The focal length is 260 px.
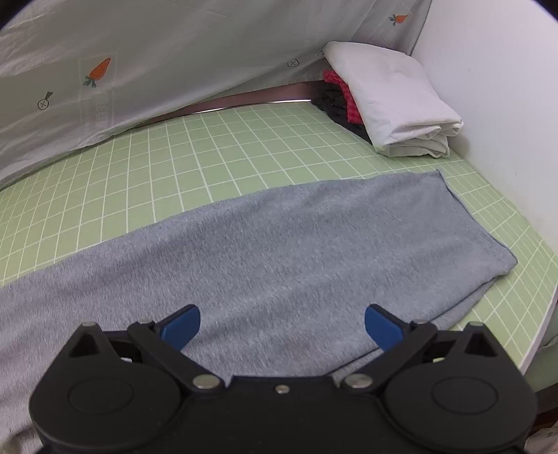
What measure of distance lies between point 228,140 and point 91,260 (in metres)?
0.301

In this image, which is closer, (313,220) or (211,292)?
(211,292)

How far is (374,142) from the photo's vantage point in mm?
427

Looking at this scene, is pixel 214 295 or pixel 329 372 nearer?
pixel 329 372

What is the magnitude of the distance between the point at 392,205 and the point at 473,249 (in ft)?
0.479

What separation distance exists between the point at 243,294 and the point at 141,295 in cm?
10.1

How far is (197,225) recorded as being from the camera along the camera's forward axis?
261 millimetres

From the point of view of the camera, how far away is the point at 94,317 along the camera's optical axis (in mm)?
195

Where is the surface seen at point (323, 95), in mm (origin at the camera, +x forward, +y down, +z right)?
(546, -353, 92)

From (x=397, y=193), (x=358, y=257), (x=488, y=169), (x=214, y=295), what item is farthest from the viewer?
(x=488, y=169)

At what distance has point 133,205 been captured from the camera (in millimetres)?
304

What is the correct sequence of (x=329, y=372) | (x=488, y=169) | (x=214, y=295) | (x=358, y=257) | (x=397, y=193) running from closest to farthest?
(x=329, y=372) → (x=214, y=295) → (x=358, y=257) → (x=397, y=193) → (x=488, y=169)

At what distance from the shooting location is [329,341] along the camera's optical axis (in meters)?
0.216

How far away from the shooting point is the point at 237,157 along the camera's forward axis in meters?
0.390

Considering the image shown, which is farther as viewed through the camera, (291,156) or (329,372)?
(291,156)

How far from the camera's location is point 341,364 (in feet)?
0.661

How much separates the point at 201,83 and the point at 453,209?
0.533 metres

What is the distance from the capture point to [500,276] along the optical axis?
0.286m

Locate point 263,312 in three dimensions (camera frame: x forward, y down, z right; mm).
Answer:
(224, 61, -19)

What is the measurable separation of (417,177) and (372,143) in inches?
4.21

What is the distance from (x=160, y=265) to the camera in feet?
0.784

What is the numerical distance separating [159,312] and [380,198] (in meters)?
0.304

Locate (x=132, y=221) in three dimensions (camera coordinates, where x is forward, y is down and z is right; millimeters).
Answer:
(286, -27, -191)
